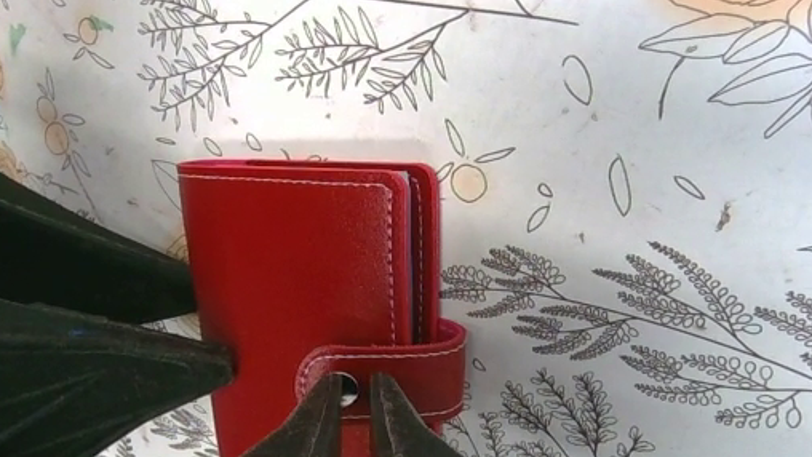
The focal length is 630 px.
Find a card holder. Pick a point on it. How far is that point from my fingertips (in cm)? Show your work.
Where the fingertips would meet: pixel (354, 390), depth ~ 14.9 cm
Card holder: pixel (315, 264), depth ~ 16.1 cm
Ahead = object depth - fingertip depth = 16.1 - 14.9 = 1.2 cm
Right of the fingertips ~ -1.0 cm
Down from the fingertips ~ -3.1 cm
Straight-line distance = sqrt(ahead**2 + right**2 + down**2) = sqrt(1.2**2 + (-1.0)**2 + (-3.1)**2) = 3.5 cm
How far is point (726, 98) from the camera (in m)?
0.122
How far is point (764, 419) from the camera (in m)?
0.139
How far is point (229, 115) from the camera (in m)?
0.180
